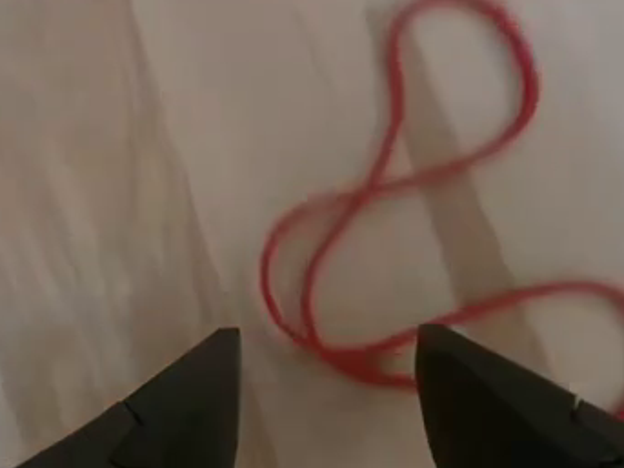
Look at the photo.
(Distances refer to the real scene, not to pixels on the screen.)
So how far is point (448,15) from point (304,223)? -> The distance is about 51 millimeters.
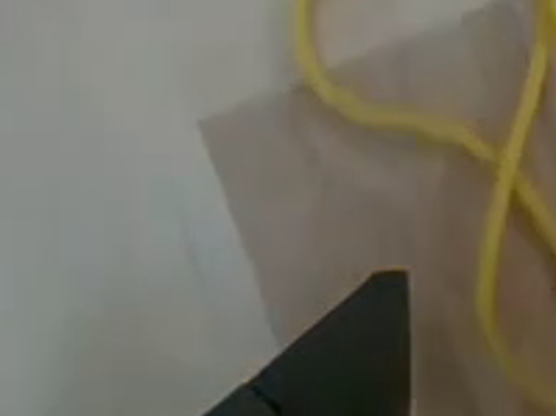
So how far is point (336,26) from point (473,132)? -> The distance is about 24 millimeters.
